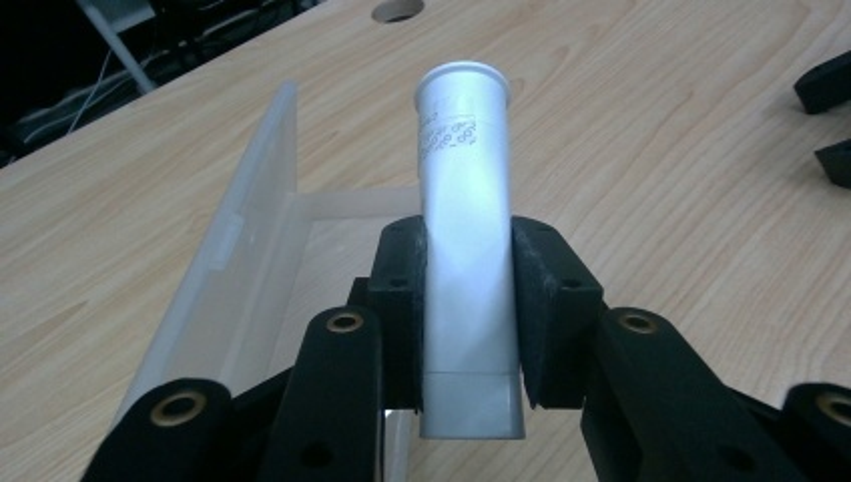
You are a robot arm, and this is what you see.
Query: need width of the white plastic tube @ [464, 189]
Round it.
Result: That'd be about 2cm.
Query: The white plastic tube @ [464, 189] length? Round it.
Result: It's about 8cm long.
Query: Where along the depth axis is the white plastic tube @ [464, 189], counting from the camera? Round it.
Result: Maybe 10cm.
